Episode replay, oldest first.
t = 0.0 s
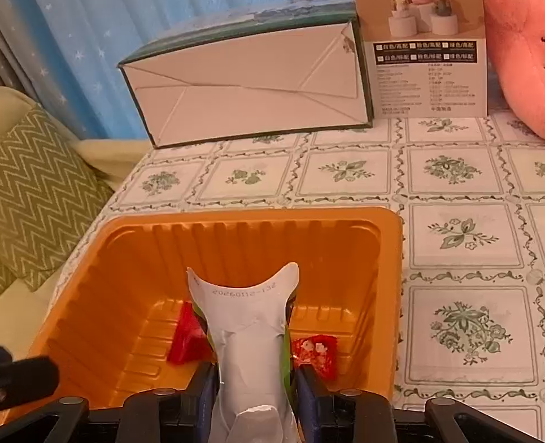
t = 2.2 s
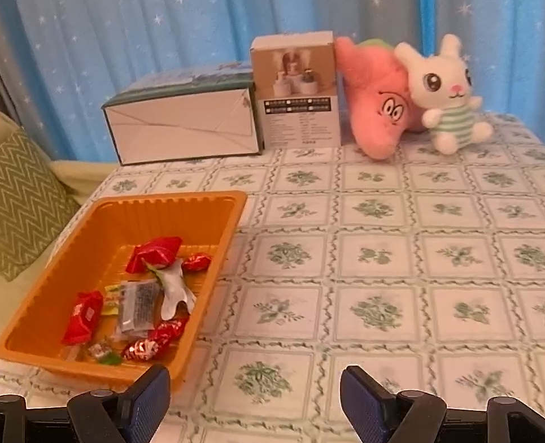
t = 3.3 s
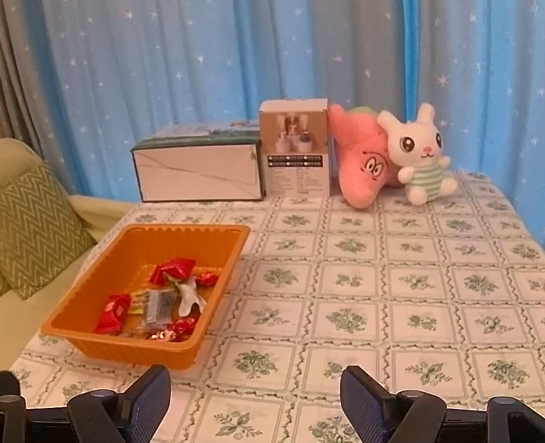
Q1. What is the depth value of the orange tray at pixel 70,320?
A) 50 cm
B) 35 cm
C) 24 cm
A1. A

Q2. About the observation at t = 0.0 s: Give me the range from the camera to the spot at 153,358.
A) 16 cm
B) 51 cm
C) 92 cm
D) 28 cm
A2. D

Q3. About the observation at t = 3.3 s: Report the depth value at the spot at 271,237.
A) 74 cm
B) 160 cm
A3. A

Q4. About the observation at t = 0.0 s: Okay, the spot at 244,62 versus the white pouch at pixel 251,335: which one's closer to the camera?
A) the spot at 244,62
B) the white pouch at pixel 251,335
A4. B

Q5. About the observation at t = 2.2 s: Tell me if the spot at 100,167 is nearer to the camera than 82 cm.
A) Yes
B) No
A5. B

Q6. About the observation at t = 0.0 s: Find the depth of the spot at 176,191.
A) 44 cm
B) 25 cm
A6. A

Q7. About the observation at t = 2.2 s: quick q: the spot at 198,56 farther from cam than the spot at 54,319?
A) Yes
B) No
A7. A

